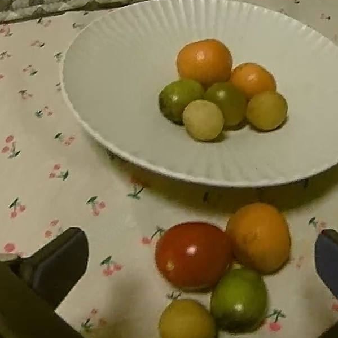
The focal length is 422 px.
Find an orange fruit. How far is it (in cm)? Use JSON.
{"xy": [258, 237], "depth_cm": 20.1}
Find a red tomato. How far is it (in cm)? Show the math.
Location: (193, 257)
Edges: (170, 284), (215, 225)
Span in the image = √((215 - 170)² + (284 - 225)²) = 74 px
Real span ≈ 3.6 cm
Depth = focal length · real span / span in the image = 422 · 3.6 / 74 = 20.5 cm
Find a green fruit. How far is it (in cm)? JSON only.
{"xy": [239, 299], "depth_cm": 18.1}
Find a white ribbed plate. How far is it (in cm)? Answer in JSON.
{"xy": [117, 73], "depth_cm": 29.2}
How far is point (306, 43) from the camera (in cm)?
33.2
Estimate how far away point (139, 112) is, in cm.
27.5
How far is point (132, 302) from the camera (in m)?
0.195
